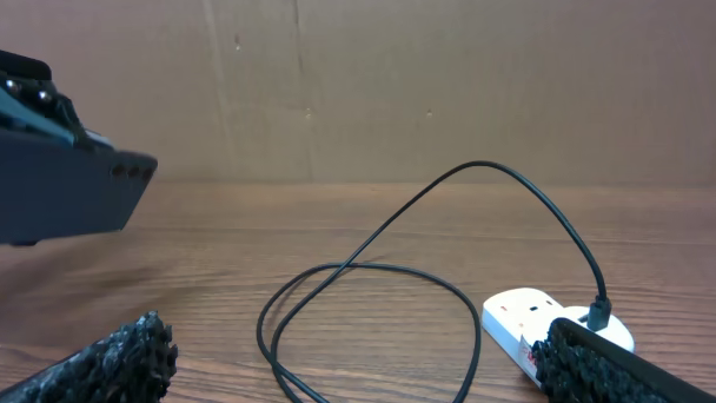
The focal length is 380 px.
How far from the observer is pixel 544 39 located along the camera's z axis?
51.6cm

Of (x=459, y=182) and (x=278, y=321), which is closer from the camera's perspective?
(x=278, y=321)

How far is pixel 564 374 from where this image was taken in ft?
0.28

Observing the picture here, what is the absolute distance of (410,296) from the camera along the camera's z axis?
38.2 cm

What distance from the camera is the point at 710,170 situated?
1.818 feet

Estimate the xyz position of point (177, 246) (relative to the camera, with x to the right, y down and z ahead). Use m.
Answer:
(-0.232, 0.058, 0.492)

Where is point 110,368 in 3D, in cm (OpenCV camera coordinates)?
(-4.7, 3.1, 7.2)

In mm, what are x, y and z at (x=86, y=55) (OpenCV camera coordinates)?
(-447, -240, 624)

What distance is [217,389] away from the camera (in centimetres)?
29.8

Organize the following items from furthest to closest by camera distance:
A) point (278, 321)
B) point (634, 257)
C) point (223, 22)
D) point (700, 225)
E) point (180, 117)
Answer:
point (180, 117) > point (223, 22) > point (700, 225) > point (634, 257) > point (278, 321)

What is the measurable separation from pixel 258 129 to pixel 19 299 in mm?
374

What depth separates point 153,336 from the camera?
0.09 m

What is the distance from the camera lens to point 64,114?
0.28 m

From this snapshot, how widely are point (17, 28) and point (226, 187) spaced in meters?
0.42

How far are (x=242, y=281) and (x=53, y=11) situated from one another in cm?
55.8

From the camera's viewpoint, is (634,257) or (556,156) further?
(556,156)

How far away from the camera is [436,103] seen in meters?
0.57

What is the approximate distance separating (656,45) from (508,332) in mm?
461

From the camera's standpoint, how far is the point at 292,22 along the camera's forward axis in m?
0.56

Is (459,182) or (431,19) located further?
(459,182)

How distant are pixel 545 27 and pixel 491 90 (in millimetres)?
104

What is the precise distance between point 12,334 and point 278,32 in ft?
1.56

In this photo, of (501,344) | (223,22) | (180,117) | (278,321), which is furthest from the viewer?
(180,117)
